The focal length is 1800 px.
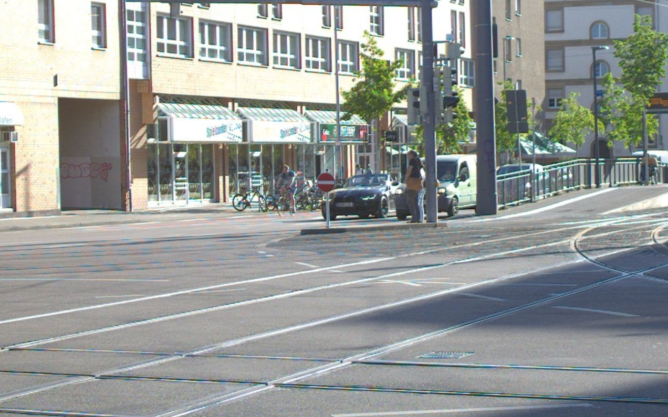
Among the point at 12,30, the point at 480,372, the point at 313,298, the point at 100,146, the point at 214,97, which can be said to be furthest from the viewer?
the point at 214,97

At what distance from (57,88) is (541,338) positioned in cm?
5201

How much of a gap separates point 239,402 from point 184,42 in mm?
63843

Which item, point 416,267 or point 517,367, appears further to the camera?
point 416,267

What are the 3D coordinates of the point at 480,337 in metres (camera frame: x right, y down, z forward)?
(1.17, 1.02, 14.38)

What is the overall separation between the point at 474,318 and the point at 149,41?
56.6 m

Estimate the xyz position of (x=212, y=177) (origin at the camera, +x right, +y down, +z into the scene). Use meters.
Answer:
(-5.28, -1.37, 78.59)

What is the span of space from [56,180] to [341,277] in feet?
147

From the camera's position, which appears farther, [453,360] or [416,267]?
[416,267]

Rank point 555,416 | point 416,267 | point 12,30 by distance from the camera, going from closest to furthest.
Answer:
point 555,416 < point 416,267 < point 12,30

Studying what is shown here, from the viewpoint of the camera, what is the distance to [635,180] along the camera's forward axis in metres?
55.6

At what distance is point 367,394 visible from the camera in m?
11.0

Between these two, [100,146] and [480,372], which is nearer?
[480,372]

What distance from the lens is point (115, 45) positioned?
225 ft

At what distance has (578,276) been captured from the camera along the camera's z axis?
20.9 meters

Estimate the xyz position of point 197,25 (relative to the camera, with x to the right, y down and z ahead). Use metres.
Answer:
(-5.73, -7.60, 75.32)

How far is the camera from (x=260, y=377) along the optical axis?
11.9 metres

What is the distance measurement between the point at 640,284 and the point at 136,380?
920cm

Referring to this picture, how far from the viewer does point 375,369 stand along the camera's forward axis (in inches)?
482

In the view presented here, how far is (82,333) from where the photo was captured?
14.7m

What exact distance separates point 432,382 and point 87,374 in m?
2.28

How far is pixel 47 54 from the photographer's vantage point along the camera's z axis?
209 ft

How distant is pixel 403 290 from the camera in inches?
749
